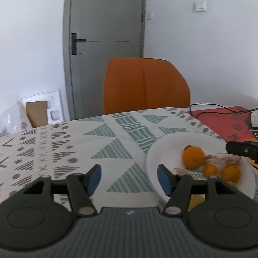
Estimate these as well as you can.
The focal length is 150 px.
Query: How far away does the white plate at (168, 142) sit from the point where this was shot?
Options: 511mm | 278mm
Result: 278mm
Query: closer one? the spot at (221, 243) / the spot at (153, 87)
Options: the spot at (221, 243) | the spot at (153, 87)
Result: the spot at (221, 243)
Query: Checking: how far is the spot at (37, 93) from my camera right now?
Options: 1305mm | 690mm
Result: 1305mm
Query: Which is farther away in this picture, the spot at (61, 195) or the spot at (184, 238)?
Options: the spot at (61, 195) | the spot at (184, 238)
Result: the spot at (61, 195)
